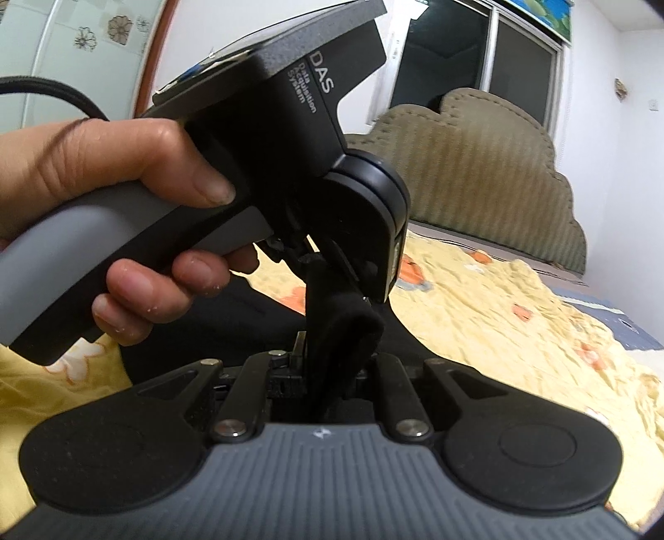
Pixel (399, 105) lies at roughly 51 in from the camera.
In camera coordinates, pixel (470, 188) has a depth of 56 in.
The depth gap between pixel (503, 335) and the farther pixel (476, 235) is 43 in.
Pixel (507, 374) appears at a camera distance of 13 in.
